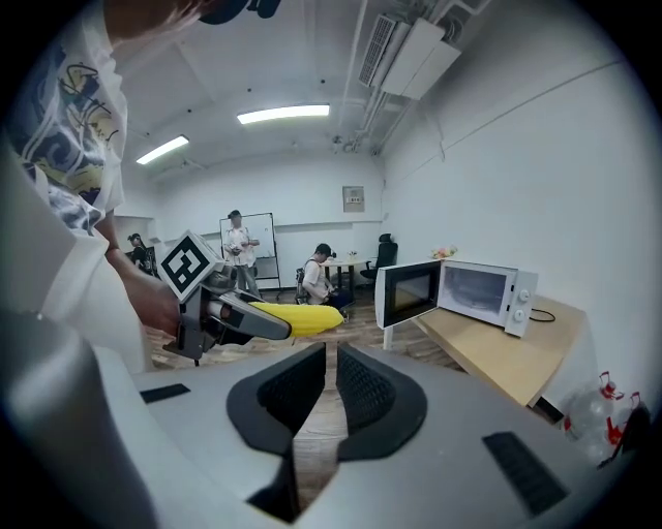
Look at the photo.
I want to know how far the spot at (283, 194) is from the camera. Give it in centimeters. 298.4cm
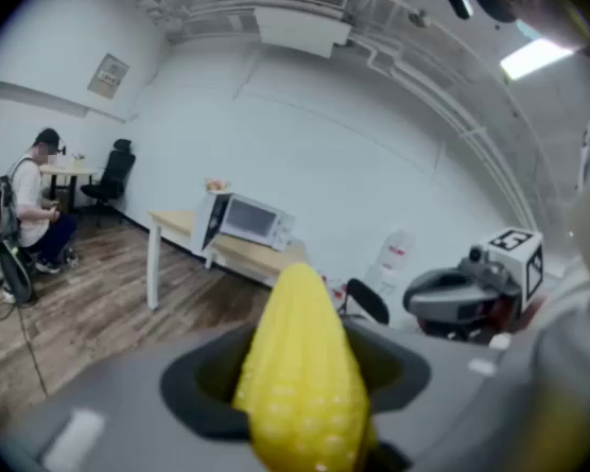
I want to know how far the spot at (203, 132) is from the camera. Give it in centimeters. 160.8cm
